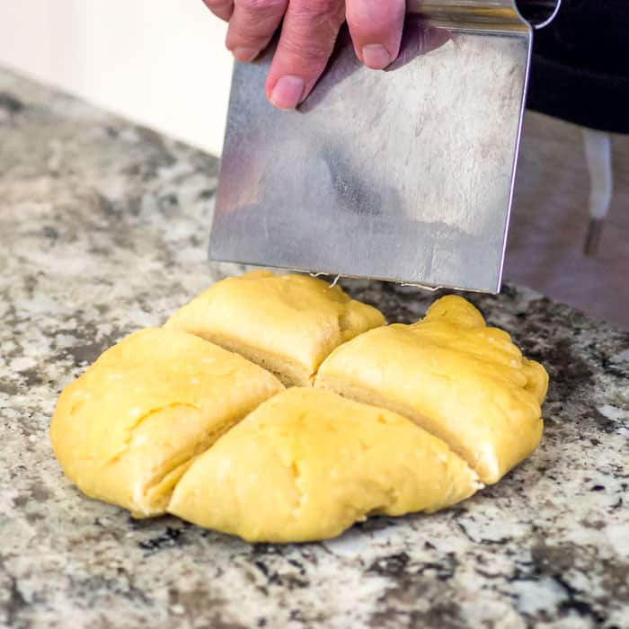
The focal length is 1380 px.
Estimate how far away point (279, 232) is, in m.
0.55
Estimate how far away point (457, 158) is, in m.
0.51
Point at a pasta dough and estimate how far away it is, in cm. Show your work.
Position in the image: (316, 469)
Edge pixels: (179, 482), (459, 458)
Apparent size = √((459 - 179)² + (482 - 458)²) = 281 px
Physical size ≈ 9.5 cm
Distance = focal length × physical size / apparent size = 1380 × 9.5 / 281 = 46.7 cm
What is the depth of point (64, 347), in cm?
58.1
